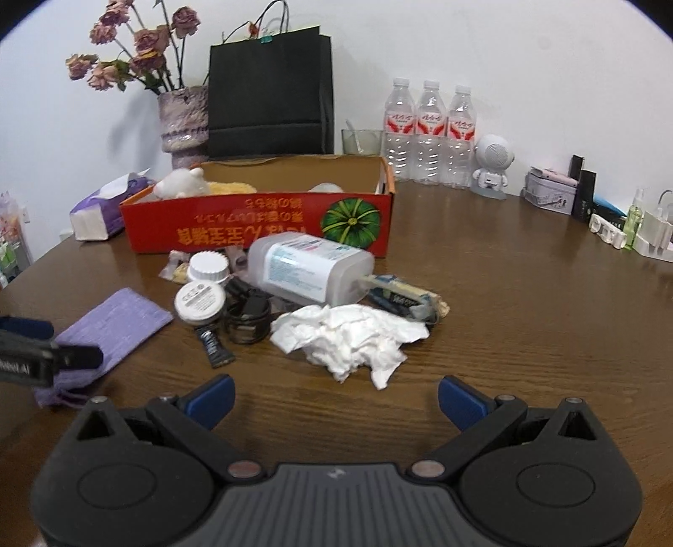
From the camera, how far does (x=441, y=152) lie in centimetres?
55.9

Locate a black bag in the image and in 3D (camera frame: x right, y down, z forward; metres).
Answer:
[269,93], at (-0.131, -0.406, 0.493)

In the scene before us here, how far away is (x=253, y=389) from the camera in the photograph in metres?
0.186

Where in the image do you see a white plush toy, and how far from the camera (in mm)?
(183, 183), 298 mm

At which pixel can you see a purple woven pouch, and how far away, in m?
(112, 326), 0.224 m

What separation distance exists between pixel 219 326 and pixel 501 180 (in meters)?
0.610

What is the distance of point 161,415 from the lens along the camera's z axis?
0.073m

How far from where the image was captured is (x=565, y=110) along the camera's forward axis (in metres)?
0.455

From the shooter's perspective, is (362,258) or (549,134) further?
(549,134)

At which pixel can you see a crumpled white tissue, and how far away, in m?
[349, 337], 0.185 m

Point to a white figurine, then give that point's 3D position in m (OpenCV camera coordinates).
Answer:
(494, 168), at (0.319, -0.274, 0.536)

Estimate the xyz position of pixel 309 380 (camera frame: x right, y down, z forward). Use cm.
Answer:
(-1.8, 4.8, 19.3)

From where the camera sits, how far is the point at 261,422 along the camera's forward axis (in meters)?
0.166

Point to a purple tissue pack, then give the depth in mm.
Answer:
[105,206], 375 mm

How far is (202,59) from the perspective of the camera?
0.537m

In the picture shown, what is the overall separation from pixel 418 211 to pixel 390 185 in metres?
0.166

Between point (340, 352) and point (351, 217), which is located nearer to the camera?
point (340, 352)

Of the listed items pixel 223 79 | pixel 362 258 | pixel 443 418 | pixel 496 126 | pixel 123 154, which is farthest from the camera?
pixel 123 154

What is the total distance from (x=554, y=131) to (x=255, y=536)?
79.7cm

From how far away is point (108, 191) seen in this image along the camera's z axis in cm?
39.5

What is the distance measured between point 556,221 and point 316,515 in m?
0.634

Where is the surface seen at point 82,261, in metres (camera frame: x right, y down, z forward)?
(-0.382, -0.063, 0.348)

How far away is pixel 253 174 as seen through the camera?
1.619 ft
